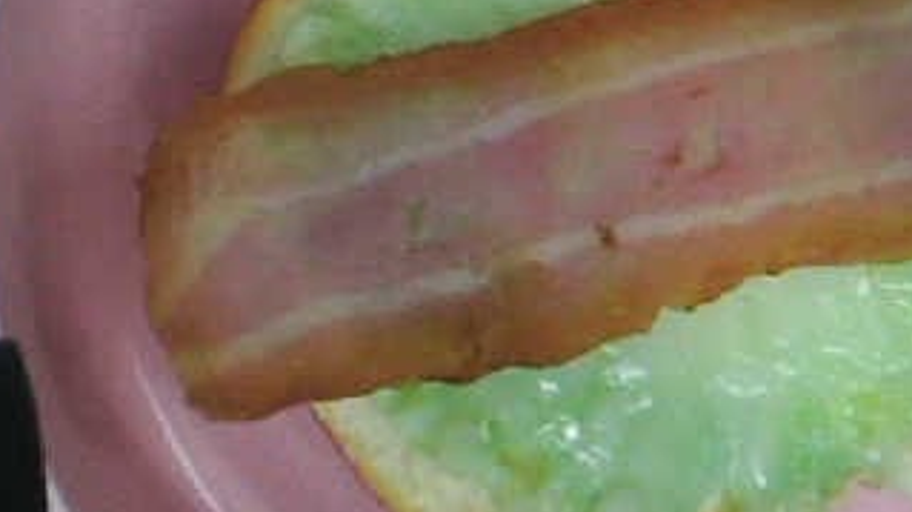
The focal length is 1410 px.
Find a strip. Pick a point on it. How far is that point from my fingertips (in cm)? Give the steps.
Where the fingertips would meet: pixel (599, 431), depth ≈ 12.1 cm
Strip: pixel (456, 210), depth ≈ 16.7 cm
Forward = object depth − fingertip depth = 16.7 − 12.1 = 4.6 cm
Right of the fingertips ≈ -1.7 cm
Down from the fingertips ≈ -1.4 cm
Total distance = √(forward² + right² + down²) = √(4.6² + (-1.7)² + (-1.4)²) = 5.1 cm
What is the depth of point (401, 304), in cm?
16.8
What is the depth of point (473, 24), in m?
0.189
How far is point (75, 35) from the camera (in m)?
0.200
